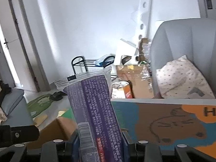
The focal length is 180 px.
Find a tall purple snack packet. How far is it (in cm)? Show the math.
Pixel: (97, 122)
Edge pixels: (78, 134), (118, 124)
Span in pixels = sqrt((118 - 78)^2 + (134 - 124)^2) = 41 px
True span ≈ 2.9 cm
Distance from the camera = focal length * true span / span in pixels = 180 * 2.9 / 41 = 12.7 cm
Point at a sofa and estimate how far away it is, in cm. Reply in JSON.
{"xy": [15, 103], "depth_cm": 157.2}
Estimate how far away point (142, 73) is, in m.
1.81
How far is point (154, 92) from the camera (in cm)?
98.0
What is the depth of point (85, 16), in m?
2.22
